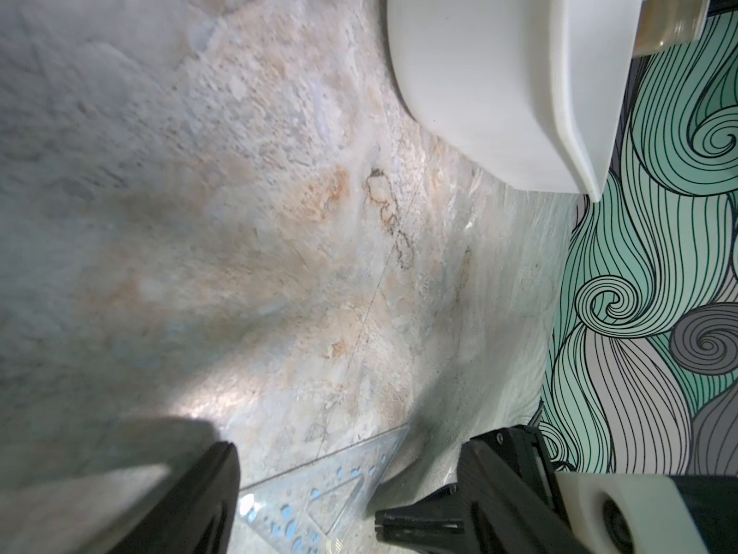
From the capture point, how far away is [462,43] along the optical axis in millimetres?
103

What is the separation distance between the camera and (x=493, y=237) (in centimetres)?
27.2

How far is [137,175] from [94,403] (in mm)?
50

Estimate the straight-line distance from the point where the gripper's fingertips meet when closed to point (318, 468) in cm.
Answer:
5.1

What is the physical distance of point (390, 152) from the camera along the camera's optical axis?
0.463 ft

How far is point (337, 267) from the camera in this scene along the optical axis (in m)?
0.125

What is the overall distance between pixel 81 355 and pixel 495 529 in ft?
0.341

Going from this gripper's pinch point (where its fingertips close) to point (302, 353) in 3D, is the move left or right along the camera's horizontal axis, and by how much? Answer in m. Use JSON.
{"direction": "left", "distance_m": 0.019}

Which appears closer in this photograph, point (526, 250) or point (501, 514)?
point (501, 514)

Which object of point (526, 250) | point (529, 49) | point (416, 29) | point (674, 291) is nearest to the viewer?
point (529, 49)

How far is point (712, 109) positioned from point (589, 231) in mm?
250

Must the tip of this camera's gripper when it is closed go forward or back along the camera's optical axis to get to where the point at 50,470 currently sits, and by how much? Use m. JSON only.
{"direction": "back", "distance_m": 0.032}

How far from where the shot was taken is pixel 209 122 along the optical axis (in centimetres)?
7.9

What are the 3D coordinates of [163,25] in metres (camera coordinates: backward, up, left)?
(-0.068, 0.053, 0.047)

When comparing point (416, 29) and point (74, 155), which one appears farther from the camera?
point (416, 29)

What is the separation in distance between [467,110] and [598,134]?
0.687 ft

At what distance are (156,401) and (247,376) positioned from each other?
27 millimetres

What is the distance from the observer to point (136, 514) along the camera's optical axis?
7.7cm

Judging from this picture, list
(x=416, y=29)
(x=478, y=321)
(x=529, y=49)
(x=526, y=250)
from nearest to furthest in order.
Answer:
(x=529, y=49) < (x=416, y=29) < (x=478, y=321) < (x=526, y=250)

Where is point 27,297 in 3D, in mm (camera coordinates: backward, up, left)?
(-56, -4, 67)

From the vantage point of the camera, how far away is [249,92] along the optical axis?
0.282 ft

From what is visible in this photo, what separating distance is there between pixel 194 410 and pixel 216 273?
3.8 centimetres

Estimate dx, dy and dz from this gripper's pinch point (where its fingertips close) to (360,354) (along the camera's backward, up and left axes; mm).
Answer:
(-52, 17, -2)

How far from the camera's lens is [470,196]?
0.221 metres

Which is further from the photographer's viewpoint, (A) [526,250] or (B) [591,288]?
(B) [591,288]

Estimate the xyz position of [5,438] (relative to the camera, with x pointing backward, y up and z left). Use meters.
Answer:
(-0.056, -0.030, 0.072)

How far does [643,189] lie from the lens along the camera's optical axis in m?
0.640
